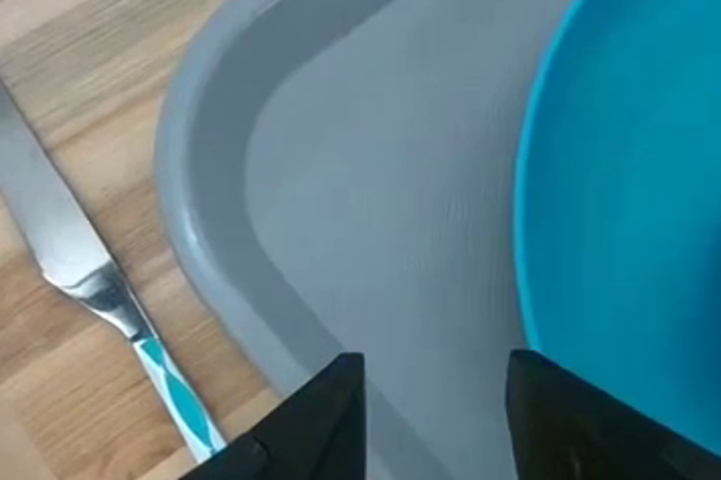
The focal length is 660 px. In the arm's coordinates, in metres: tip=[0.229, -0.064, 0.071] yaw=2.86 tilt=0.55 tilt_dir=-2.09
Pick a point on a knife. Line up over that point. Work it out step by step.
Knife: at (82, 270)
Spot straight below the gripper: (379, 385)
Gap right in the image ≈ -0.087 m
Gap up in the image ≈ 0.033 m
Image right, in the arm's axes = (cos(yaw), sin(yaw)) = (cos(2.86), sin(2.86)) = (-0.961, 0.278)
Image up, in the arm's axes = (-sin(yaw), cos(yaw)) = (-0.278, -0.961)
Move = gap right × image right + gap up × image up = -0.087 × (-0.961, 0.278) + 0.033 × (-0.278, -0.961) = (0.074, -0.056) m
New position = tip + move = (0.229, -0.064) + (0.074, -0.056) = (0.303, -0.120) m
Distance to move = √(0.074² + (-0.056)²) = 0.093 m
Lined up to begin with (within 0.02 m)? 0.093 ≥ 0.02, so no
